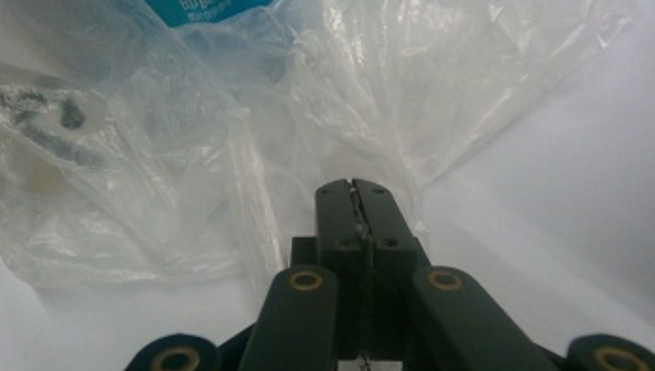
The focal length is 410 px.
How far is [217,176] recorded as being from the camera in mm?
113

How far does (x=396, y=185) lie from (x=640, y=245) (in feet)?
0.209

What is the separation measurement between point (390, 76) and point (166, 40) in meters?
0.083

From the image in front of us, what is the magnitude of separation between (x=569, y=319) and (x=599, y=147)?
51mm

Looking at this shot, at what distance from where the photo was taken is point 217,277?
9.5 cm

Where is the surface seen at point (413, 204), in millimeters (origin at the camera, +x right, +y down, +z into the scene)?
(22, 5, 104)

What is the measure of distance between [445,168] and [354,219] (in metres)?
0.036

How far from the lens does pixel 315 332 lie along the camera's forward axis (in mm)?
60

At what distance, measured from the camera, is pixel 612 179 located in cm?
11.3

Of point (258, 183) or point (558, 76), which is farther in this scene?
point (558, 76)

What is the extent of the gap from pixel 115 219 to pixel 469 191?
9.8cm

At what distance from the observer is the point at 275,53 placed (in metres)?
0.135

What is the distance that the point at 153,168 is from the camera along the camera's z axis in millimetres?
118

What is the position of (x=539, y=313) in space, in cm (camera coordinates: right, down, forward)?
(5.1, 3.1, 9.9)

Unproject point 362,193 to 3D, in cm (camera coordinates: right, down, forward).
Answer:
(0.8, 0.2, 9.6)

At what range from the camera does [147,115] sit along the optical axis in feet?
0.438

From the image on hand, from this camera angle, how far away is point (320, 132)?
11.5 centimetres

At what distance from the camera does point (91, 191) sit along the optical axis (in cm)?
11.5

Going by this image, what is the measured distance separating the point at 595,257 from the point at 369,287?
0.208 ft

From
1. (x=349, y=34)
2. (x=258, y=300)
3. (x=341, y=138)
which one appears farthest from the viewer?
(x=349, y=34)

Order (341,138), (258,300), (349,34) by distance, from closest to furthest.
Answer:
(258,300) < (341,138) < (349,34)

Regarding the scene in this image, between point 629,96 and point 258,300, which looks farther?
point 629,96

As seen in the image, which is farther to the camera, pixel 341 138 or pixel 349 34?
pixel 349 34
